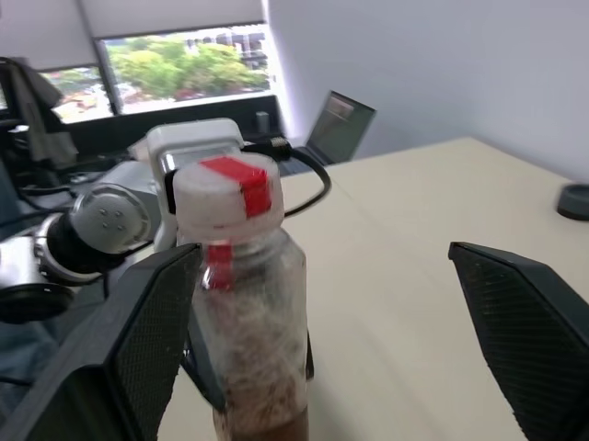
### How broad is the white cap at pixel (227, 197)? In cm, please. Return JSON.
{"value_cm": 3.6}

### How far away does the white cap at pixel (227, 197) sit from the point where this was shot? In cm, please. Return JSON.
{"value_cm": 11.2}

